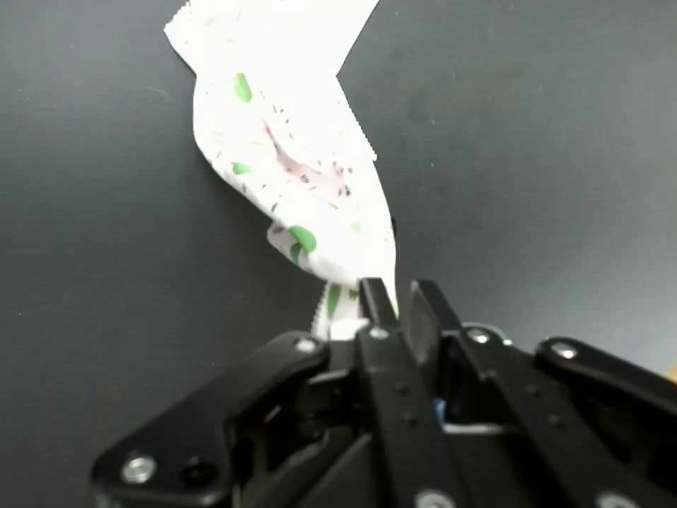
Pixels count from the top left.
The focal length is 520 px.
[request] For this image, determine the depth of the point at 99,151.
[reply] Approximately 31.5 cm.
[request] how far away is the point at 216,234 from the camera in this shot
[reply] Approximately 34.9 cm.
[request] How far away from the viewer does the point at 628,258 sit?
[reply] Approximately 44.2 cm.
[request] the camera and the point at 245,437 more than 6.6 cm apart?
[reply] Yes.
